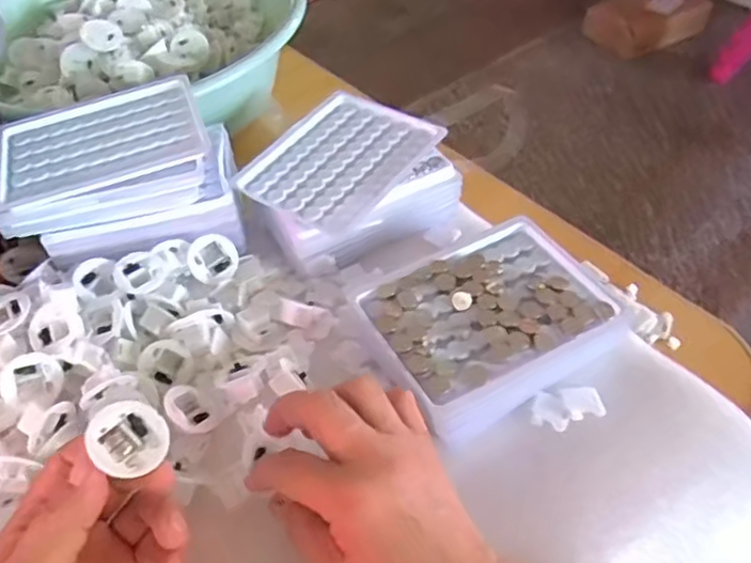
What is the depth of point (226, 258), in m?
0.428
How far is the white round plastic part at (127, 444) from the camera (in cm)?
27.6
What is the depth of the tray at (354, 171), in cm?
45.6
